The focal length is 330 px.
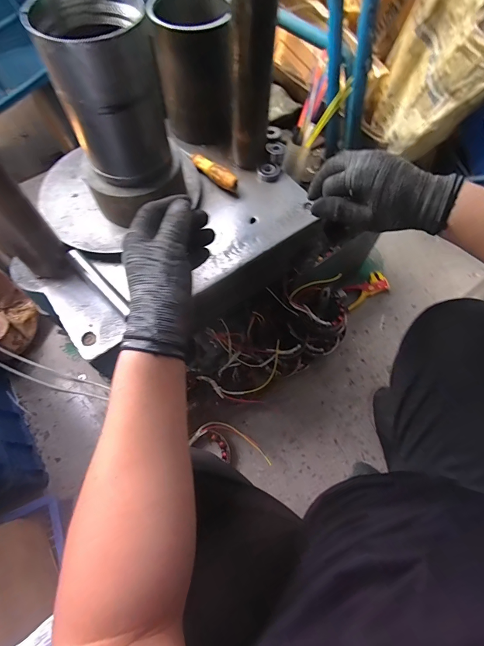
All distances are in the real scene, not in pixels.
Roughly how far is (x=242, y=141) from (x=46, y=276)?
0.40 meters

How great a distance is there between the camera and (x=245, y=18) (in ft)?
1.38

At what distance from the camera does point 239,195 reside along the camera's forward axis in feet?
1.92

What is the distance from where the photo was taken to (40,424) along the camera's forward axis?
85.3 centimetres

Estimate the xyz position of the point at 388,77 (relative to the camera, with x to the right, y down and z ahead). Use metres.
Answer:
(0.446, -0.747, 0.998)

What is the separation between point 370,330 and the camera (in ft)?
3.24

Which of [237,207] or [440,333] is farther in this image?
[237,207]

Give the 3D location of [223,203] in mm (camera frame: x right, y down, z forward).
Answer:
(-32, -212, 582)

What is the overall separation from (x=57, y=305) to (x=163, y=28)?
1.472 ft

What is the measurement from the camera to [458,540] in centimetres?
27.2

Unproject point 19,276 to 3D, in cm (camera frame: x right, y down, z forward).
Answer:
(-34.7, -7.3, 51.2)

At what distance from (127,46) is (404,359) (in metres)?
0.56

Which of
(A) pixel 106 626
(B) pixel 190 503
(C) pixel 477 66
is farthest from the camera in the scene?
(C) pixel 477 66

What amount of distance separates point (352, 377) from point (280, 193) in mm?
562

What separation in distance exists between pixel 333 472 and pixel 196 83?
881 millimetres

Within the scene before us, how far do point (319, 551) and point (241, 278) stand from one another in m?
0.64

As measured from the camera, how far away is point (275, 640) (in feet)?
0.86

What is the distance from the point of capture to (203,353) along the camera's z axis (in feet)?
2.75

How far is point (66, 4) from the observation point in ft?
1.14

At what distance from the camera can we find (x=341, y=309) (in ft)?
2.80

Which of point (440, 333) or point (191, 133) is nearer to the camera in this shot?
point (440, 333)

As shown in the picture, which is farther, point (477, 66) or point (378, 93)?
point (378, 93)

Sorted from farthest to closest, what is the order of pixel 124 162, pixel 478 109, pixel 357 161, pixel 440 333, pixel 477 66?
pixel 478 109
pixel 477 66
pixel 440 333
pixel 124 162
pixel 357 161
